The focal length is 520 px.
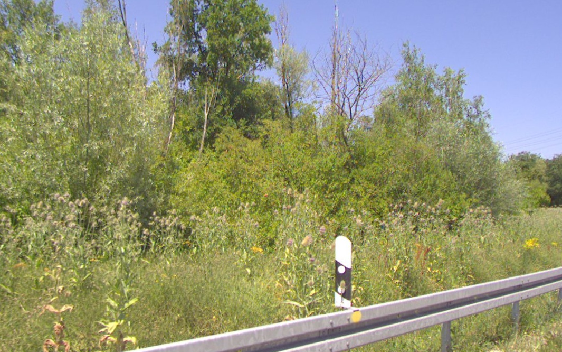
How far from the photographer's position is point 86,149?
10.5 m

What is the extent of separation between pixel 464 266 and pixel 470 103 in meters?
25.7

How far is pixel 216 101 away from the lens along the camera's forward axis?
2234cm

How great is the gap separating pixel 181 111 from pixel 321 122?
253 inches

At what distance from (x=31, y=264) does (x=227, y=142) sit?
11745 millimetres

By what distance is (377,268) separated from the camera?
8182 millimetres

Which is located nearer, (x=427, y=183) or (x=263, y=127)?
(x=263, y=127)

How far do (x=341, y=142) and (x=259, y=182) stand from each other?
25.7 ft

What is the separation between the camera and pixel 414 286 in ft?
27.0

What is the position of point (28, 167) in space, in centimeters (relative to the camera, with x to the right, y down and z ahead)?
(-504, -17, 1000)

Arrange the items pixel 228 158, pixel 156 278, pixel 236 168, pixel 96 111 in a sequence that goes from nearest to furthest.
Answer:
1. pixel 156 278
2. pixel 96 111
3. pixel 228 158
4. pixel 236 168

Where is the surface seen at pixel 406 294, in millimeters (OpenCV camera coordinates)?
(1848, 1715, 8050)

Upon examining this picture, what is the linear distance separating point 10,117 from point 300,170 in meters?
10.8

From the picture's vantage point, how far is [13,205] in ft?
32.9

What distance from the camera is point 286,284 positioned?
6770 millimetres

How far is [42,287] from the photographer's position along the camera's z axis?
19.1ft

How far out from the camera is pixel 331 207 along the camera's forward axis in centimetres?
1941

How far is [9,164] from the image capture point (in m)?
10.8

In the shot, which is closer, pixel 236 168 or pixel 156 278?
pixel 156 278

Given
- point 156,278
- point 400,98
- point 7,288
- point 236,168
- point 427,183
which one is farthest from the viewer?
point 400,98

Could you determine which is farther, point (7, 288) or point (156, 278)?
point (7, 288)

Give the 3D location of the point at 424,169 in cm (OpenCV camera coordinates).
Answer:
(665, -24, 2577)

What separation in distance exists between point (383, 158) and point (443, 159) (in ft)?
10.4
